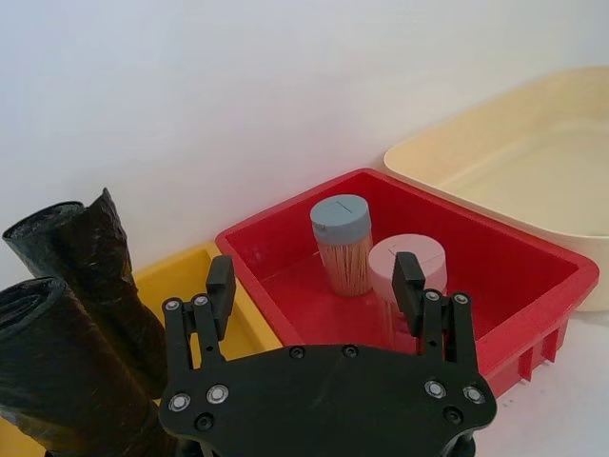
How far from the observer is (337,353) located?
0.109 m

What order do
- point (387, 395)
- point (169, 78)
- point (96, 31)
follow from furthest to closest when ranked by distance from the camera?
point (169, 78)
point (96, 31)
point (387, 395)

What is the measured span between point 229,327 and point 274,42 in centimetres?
26.0

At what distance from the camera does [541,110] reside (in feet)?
1.668

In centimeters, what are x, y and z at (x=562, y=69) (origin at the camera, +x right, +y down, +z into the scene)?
(35.1, -22.3, 50.6)

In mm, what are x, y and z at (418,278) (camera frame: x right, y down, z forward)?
(47, 19, 156)

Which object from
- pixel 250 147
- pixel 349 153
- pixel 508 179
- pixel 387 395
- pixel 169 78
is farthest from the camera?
pixel 508 179

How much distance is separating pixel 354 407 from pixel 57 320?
12.6 centimetres

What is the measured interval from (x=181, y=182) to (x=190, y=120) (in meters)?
0.056

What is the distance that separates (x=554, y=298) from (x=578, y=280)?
2.2cm

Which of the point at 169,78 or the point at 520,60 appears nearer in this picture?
the point at 169,78

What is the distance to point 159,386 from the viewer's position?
0.288m

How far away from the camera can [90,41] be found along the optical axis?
0.275m

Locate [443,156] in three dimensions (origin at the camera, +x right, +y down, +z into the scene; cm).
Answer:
(16.9, -9.3, 45.5)

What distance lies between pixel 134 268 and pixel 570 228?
0.415 meters

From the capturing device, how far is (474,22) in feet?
1.366

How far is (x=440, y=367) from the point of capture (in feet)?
0.345

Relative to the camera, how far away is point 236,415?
9.4cm

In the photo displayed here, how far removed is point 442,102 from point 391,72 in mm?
84

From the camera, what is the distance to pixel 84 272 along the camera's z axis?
9.09 inches

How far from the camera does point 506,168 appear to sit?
1.544 ft

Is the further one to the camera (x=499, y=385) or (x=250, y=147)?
(x=250, y=147)

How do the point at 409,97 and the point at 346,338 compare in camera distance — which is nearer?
the point at 346,338
